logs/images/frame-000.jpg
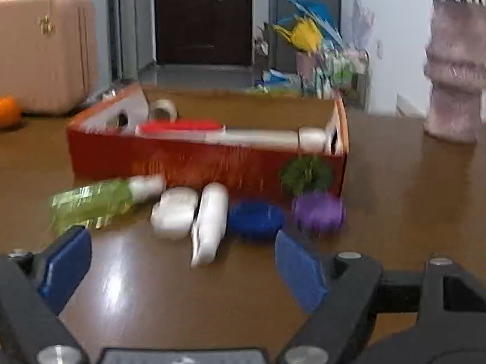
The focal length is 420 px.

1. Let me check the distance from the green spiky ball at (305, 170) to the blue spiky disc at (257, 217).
3 inches
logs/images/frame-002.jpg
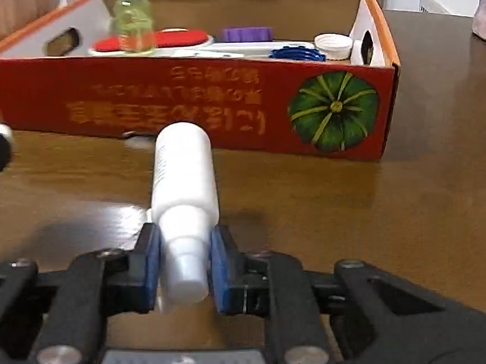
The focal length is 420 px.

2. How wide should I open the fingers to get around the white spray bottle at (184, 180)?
1 inch
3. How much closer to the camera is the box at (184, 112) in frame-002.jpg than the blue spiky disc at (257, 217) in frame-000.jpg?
3 inches
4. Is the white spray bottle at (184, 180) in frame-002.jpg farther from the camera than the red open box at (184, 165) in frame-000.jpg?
No
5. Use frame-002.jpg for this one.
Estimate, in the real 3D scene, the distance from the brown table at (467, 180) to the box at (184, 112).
8 inches
